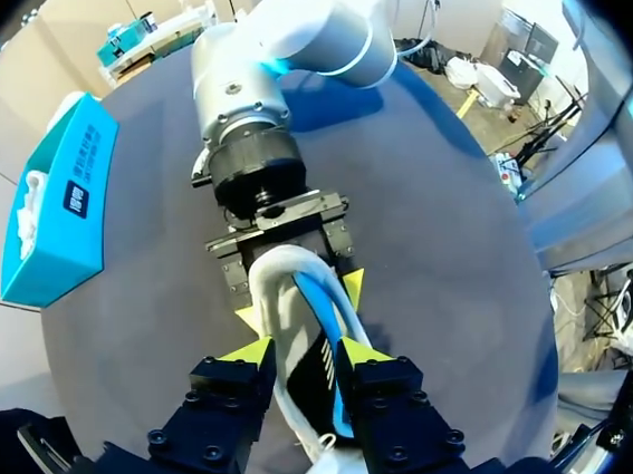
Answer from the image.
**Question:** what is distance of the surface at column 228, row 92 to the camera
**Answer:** 17.9 cm.

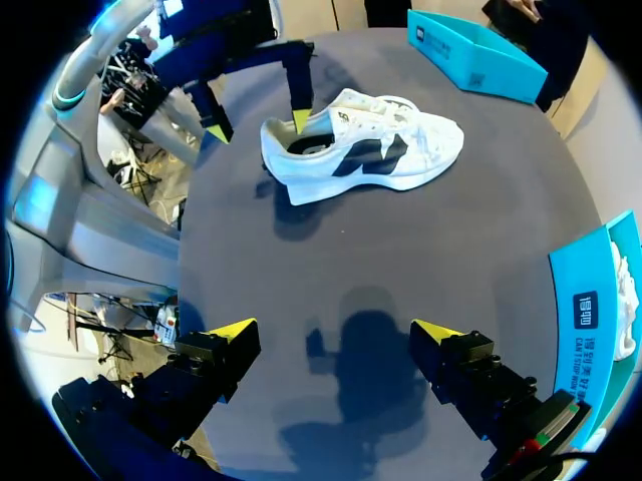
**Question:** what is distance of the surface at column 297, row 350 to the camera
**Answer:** 24.6 cm.

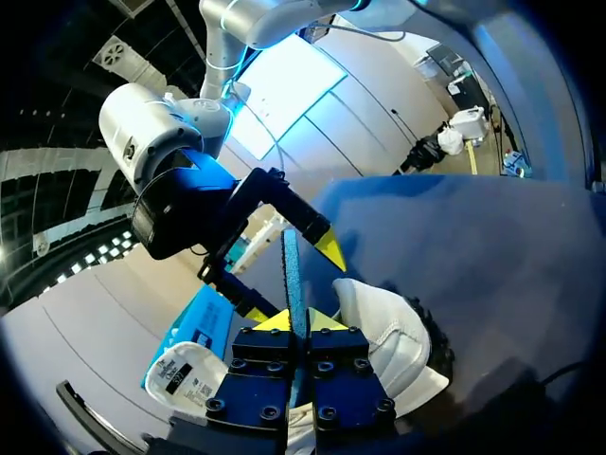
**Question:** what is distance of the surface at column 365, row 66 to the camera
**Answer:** 163.2 cm.

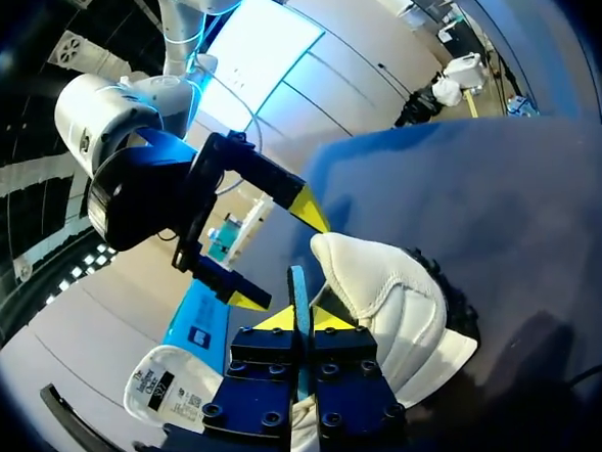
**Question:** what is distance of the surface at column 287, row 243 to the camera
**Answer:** 52.3 cm.

